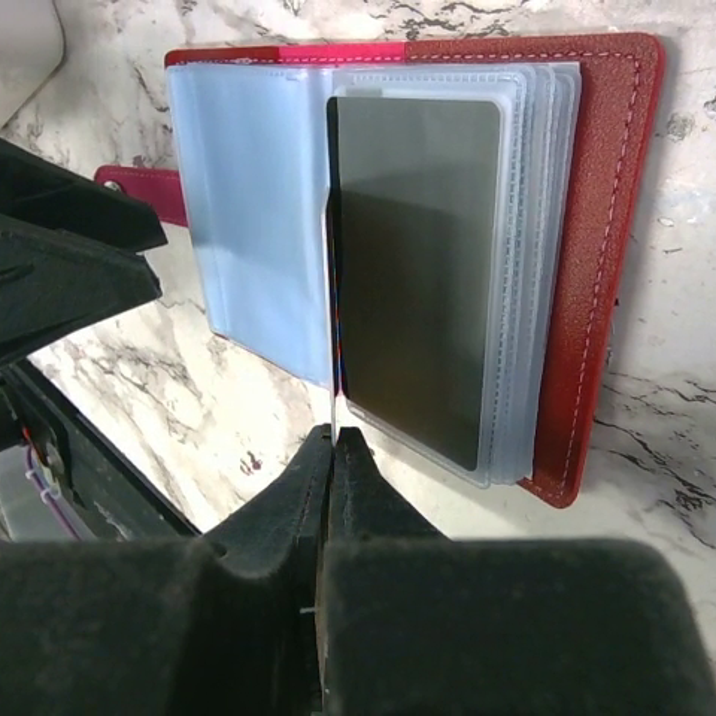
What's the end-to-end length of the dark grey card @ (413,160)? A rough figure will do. At full length, the dark grey card @ (413,160) measures close to 8 cm.
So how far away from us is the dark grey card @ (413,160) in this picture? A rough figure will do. The dark grey card @ (413,160) lies at roughly 13 cm from the camera.
